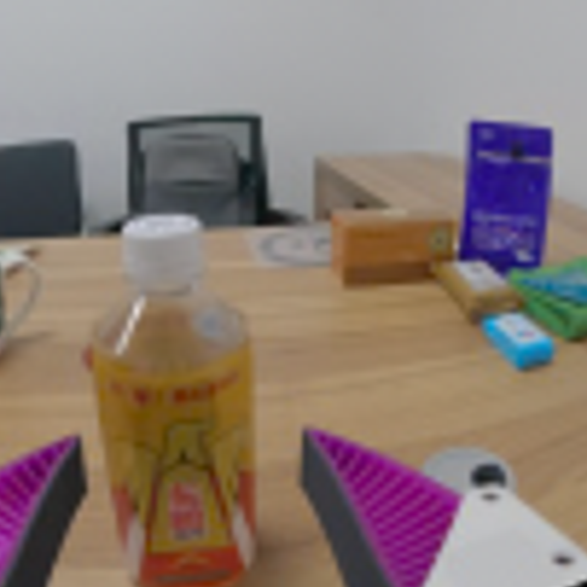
1. Determine the distance from the purple standing card at [508, 183] to the brown box at [398, 247]. (Unit: cm) Leave out the unit.
17.4
2. Depth reading at the spot at [456, 270], in cm? Leave out the unit.
57.0
3. How far from the camera would you say the brown box at [398, 247] is, in cm? Leave out the unit.
60.0
